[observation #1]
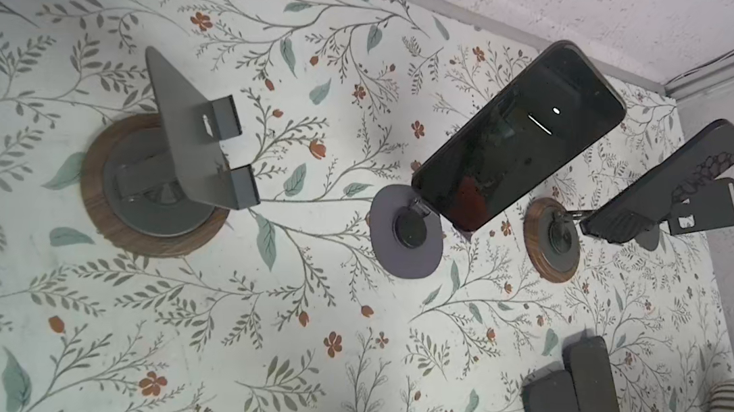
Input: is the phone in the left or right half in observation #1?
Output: right
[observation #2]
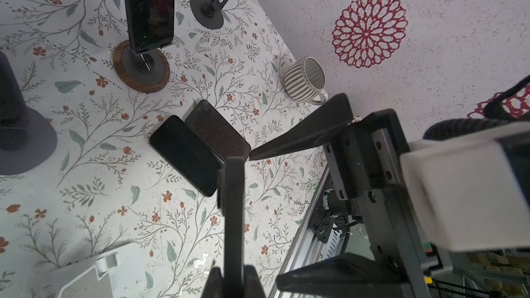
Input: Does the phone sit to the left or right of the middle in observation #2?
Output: left
